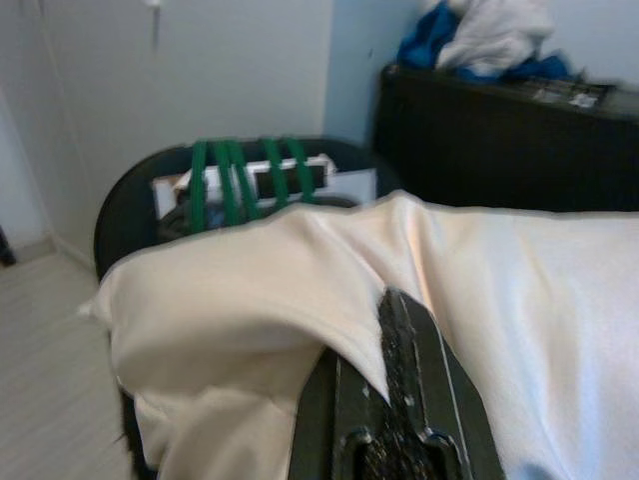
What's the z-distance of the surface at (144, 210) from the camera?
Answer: 47.2 centimeters.
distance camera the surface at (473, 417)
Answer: 6.8 centimeters.
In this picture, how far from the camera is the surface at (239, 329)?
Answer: 9.9 centimeters.
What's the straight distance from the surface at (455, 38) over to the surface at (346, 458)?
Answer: 69.3 centimeters.
